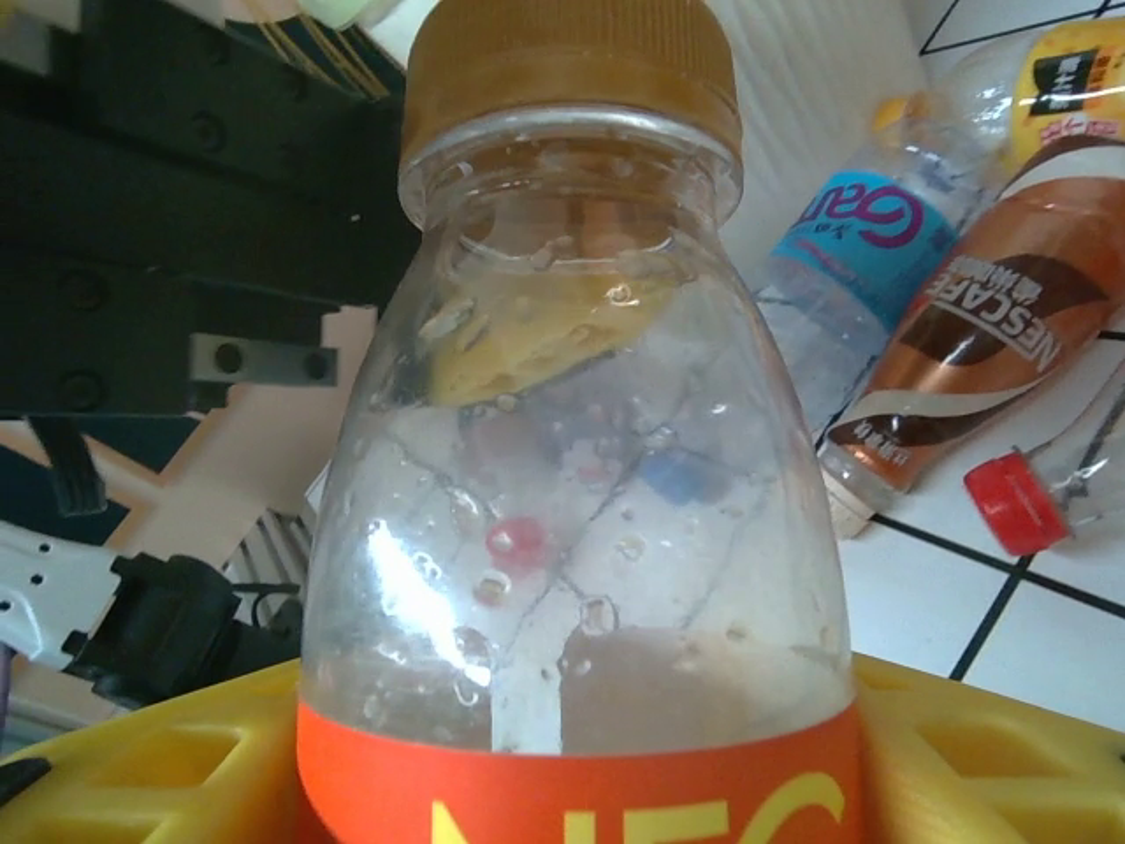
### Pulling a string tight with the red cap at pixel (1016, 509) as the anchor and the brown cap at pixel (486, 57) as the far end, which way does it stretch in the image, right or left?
left

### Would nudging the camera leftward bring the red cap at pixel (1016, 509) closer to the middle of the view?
no

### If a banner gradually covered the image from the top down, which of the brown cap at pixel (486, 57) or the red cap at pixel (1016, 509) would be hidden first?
the brown cap

